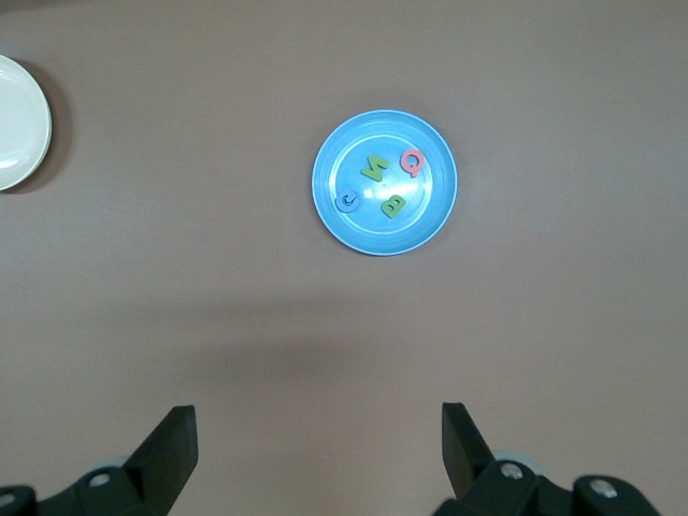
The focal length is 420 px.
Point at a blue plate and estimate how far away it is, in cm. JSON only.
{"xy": [385, 176], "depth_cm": 58.6}
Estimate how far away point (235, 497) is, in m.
0.632
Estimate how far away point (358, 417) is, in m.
0.614
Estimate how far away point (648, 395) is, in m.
0.588
